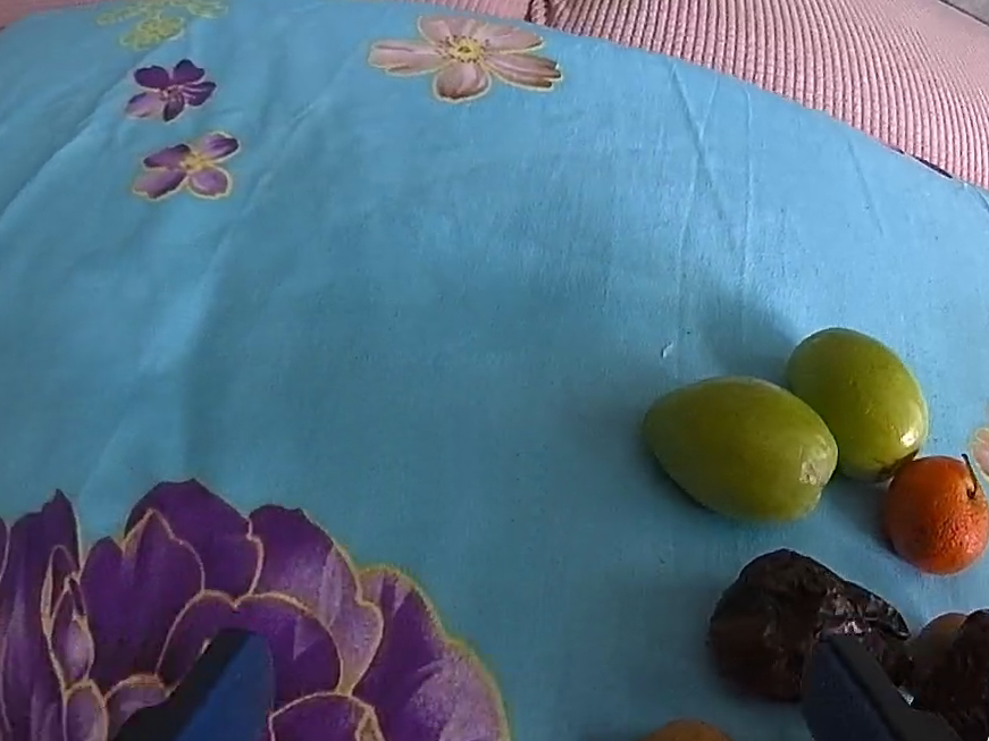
Reading the image from its top edge downward, does the dark wrinkled fruit at column 788, row 601 come before the green mango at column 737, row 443?
no
Facing the lens head-on, would the dark wrinkled fruit at column 788, row 601 be off to your left or right?
left
Which side edge of the image, right or left, would the dark wrinkled fruit at column 788, row 601 reach first if pushed sideways along the shortest route out?
right
Taking min over x of the image's centre point and the green mango, which would be picked, the centre or the object?
the centre
Does dragging the green mango rightward take it away from the middle of the image?
yes
